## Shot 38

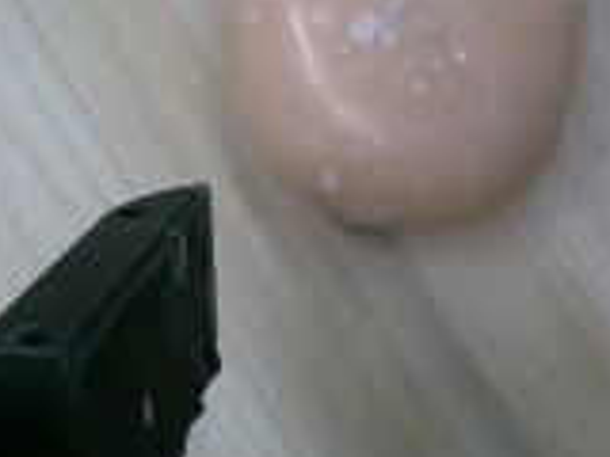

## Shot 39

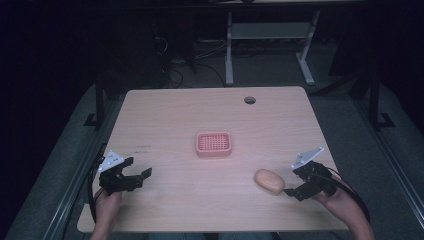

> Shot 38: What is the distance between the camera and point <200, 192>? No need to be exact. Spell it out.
Nine centimetres
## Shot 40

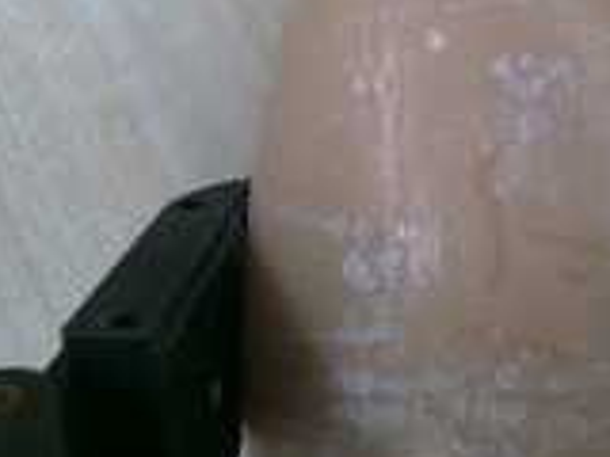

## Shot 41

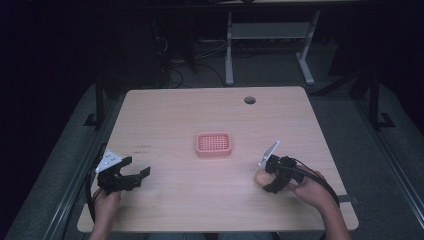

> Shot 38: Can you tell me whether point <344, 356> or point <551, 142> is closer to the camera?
Point <551, 142>
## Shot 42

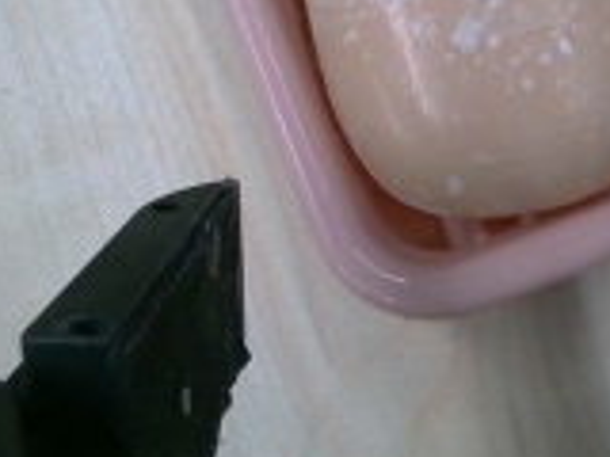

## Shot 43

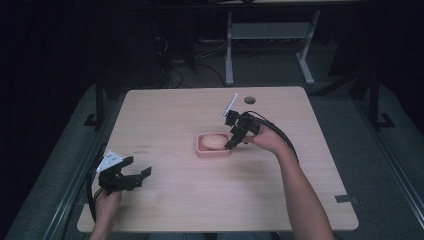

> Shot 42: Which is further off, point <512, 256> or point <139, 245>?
Point <512, 256>
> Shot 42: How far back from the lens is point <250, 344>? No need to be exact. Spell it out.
Seventeen centimetres
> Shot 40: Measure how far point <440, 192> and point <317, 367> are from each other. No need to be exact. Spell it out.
Two centimetres
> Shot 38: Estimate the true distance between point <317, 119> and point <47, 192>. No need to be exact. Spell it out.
Six centimetres
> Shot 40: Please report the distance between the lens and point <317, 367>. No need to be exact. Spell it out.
Eight centimetres
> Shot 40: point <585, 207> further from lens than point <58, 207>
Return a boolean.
False
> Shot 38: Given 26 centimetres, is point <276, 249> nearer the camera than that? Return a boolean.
True
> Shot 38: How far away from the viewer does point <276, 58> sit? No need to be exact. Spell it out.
Twelve centimetres
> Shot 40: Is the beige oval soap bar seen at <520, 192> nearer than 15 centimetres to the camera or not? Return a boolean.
True
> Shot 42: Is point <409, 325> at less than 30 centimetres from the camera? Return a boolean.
True
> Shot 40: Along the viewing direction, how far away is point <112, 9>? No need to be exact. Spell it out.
Twelve centimetres
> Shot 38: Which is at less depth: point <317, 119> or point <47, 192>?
Point <317, 119>
